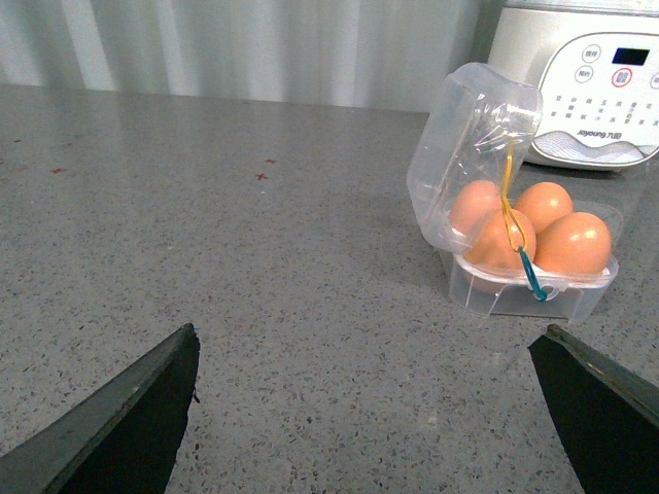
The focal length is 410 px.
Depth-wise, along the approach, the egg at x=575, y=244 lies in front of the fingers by 0.14 m.
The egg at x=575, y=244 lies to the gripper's right.
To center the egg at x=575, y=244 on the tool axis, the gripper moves 0.14 m to the right and 0.05 m down.
